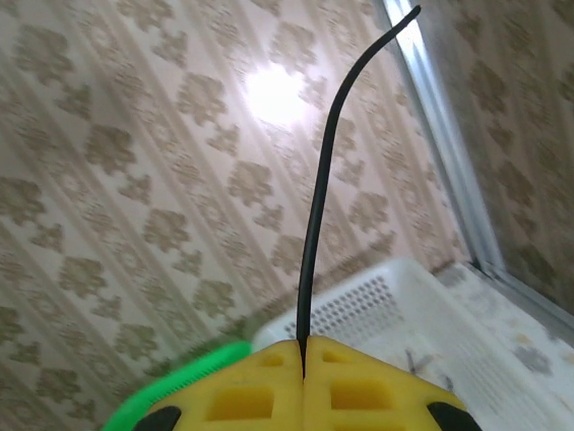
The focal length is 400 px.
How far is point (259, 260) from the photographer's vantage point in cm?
62.7

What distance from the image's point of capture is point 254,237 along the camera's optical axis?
61.3 centimetres

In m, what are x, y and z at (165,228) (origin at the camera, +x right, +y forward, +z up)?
(-0.178, 0.584, -0.018)

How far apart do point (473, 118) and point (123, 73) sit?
460 mm

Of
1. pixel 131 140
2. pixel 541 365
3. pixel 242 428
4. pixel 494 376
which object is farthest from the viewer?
pixel 131 140

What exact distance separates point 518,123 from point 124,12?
0.486 metres

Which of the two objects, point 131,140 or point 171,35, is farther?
point 131,140

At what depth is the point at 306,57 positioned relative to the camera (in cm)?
53.9

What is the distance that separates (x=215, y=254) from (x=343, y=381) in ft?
1.816

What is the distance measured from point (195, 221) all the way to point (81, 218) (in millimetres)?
155

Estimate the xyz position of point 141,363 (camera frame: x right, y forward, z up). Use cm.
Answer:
(-23.5, 64.9, -23.9)

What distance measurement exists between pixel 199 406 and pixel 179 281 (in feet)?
1.884

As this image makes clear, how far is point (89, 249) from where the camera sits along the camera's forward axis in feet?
1.888

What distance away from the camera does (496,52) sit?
1.335ft

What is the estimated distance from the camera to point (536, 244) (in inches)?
20.89

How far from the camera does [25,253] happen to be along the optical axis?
0.561m

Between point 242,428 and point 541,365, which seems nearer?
point 242,428

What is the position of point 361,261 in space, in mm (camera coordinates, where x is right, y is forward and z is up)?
(124, 659, -77)

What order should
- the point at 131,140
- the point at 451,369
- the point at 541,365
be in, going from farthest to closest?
the point at 131,140 > the point at 451,369 > the point at 541,365

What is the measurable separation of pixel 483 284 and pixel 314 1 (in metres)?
0.479

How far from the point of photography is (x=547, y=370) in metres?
0.445

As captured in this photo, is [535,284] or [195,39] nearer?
[195,39]

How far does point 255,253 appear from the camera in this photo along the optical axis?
62.2 centimetres
